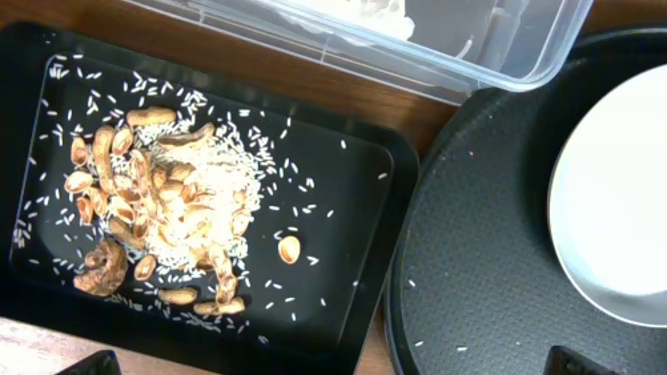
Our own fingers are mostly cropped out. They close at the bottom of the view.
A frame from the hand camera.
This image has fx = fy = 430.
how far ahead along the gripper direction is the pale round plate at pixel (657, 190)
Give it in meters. Looks like 0.223 m.
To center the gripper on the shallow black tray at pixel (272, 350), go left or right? I'd say left.
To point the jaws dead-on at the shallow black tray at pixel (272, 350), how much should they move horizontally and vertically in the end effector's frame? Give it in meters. You'd move 0.049 m to the left and 0.163 m down.
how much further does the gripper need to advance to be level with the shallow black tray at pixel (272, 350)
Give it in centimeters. About 18.0 cm along the axis.
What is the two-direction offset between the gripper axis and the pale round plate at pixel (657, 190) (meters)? Aligning the claw with the pale round plate at pixel (657, 190) in the end effector's frame takes 0.237 m to the right and 0.048 m down.
